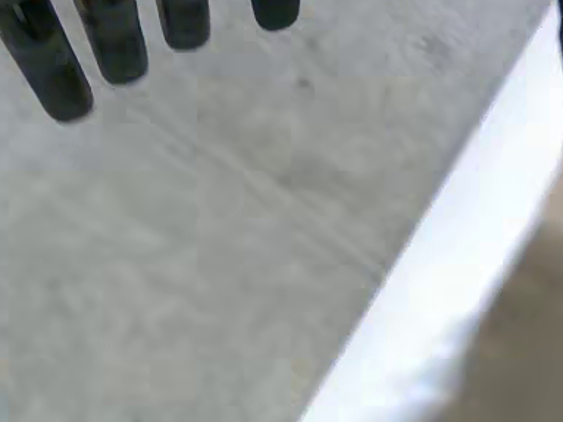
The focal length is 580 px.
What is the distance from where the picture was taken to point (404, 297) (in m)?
0.412

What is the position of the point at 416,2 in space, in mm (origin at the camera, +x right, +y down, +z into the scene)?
(129, -199, 559)

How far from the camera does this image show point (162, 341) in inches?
17.07

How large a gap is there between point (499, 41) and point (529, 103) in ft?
0.490

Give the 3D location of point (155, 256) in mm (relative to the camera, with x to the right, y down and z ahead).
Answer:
(-98, 36, 448)

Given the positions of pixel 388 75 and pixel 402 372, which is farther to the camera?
pixel 388 75

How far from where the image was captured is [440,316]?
1.121 feet

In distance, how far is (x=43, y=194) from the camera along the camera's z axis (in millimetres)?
442

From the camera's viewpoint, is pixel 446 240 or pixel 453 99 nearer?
pixel 446 240

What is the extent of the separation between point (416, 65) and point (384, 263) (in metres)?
0.192

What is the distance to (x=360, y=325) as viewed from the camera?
459mm

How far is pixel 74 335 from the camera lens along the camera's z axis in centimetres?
42.2

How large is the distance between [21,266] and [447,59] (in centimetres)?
41.3

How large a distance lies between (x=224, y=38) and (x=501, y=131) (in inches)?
9.65

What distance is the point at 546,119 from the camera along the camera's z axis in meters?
0.391

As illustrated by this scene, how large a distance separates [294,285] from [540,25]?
14.41 inches

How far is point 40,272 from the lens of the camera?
0.428 m

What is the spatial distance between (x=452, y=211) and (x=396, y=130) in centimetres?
10.7

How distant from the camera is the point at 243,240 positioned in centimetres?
46.6

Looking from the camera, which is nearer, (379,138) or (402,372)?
(402,372)

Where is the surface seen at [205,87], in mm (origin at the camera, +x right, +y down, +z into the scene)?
(-64, -103, 492)
